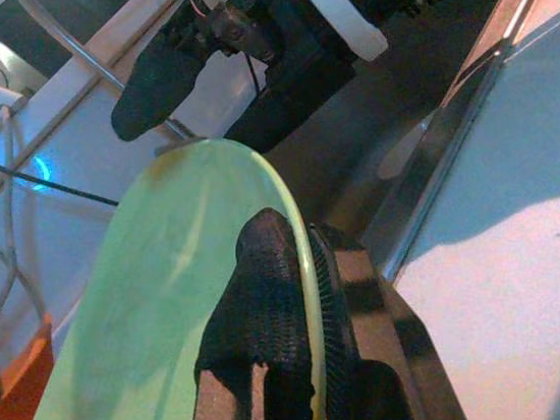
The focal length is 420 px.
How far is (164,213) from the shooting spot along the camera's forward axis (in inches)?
7.58

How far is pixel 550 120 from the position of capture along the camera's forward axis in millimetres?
146

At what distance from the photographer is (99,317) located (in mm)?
221

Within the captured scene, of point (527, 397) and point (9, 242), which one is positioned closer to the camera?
point (527, 397)

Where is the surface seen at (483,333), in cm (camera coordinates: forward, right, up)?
(11.6, 5.6, -3.4)

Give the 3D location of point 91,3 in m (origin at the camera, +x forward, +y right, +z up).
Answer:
(0.582, -0.275, 0.301)

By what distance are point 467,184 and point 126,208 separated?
0.551ft

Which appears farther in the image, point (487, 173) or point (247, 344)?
point (487, 173)

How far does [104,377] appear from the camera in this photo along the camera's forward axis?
194 mm

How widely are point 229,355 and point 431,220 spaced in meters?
0.118

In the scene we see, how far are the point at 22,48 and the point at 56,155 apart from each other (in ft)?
0.629

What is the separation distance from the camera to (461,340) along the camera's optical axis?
0.389ft

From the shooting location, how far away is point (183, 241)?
176 mm

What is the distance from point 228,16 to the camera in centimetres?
16.3

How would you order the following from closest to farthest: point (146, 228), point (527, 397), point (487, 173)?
point (527, 397) → point (487, 173) → point (146, 228)

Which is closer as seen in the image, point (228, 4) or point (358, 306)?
point (358, 306)

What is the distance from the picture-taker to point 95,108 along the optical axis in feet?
1.754

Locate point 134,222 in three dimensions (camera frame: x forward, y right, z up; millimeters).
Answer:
(216, -76, -7)

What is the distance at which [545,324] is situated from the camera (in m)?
0.105

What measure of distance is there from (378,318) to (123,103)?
17.0 cm

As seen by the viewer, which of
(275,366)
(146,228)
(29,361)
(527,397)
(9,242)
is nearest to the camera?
(275,366)

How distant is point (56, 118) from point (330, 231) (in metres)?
0.529

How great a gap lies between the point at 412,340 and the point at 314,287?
0.018 meters
